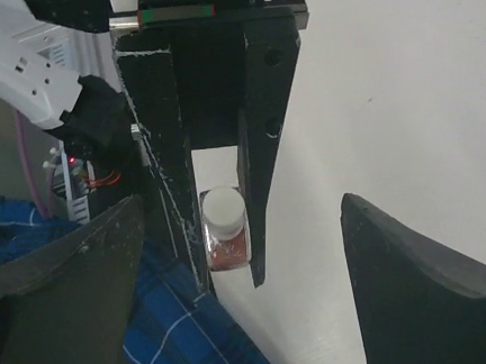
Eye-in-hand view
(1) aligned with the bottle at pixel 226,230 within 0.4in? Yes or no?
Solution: No
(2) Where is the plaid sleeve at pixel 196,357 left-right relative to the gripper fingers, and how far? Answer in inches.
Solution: Centering the tool tip on the plaid sleeve at pixel 196,357 calls for a sideways translation of 1.9in left.
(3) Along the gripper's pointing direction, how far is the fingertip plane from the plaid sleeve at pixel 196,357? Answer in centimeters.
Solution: For the fingertips to be even with the plaid sleeve at pixel 196,357, the arm must advance 3.9cm.
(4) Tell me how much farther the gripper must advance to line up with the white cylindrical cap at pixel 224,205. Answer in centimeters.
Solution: The fingertips would come level with the white cylindrical cap at pixel 224,205 after a forward move of 0.9cm.
